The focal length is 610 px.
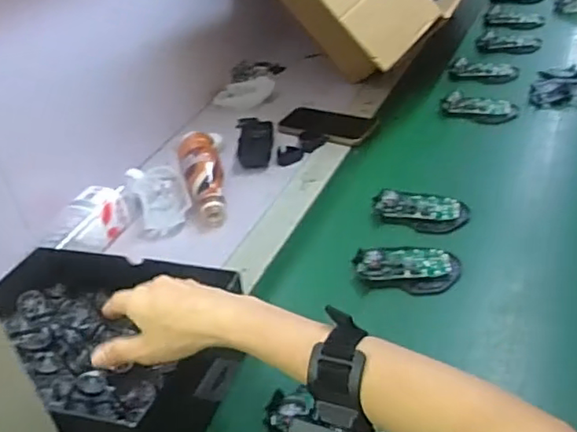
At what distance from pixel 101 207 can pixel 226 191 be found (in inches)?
7.50

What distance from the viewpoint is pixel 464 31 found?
1.515 m

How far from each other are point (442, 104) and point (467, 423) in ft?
2.674

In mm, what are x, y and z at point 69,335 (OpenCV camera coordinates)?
(-223, 122, 623)

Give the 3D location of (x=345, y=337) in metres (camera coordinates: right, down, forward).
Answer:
(0.038, 0.081, 0.405)

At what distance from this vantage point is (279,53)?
4.566 ft

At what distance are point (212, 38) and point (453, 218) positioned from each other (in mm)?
629

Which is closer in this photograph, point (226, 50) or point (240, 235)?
point (240, 235)

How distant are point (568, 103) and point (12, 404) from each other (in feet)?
3.499

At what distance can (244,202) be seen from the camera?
881mm

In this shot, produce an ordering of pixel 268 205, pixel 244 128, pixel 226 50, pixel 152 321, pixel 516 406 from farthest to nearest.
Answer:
pixel 226 50
pixel 244 128
pixel 268 205
pixel 152 321
pixel 516 406

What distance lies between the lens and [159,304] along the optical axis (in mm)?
459

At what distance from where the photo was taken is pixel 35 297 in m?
0.649

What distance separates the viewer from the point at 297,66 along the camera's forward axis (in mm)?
1334

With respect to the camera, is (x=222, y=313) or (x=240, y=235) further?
(x=240, y=235)

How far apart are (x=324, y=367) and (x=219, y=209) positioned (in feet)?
1.520

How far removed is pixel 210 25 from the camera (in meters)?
1.160

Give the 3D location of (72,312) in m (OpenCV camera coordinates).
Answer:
(-0.228, 0.102, 0.645)

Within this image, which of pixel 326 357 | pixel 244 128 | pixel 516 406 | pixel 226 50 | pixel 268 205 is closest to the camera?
pixel 516 406

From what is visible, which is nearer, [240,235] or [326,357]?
[326,357]

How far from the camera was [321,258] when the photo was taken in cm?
73.3

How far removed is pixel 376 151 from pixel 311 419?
0.643 m

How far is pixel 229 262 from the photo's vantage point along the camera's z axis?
768 millimetres
